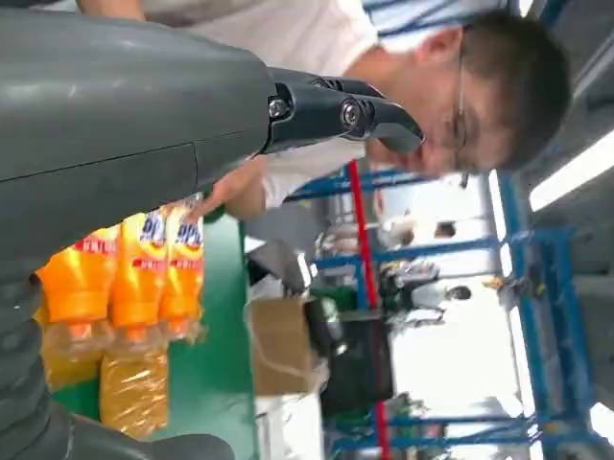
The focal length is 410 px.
> does point column 377, row 343 sit closer to the lens than point column 349, row 229 does
yes
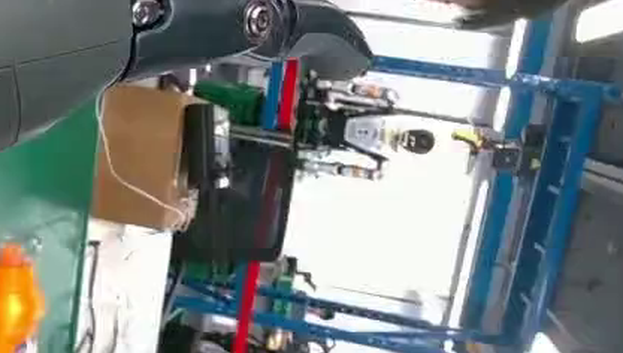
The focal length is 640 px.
> does point column 124, row 138 sit closer to the lens than point column 262, row 211 does
yes
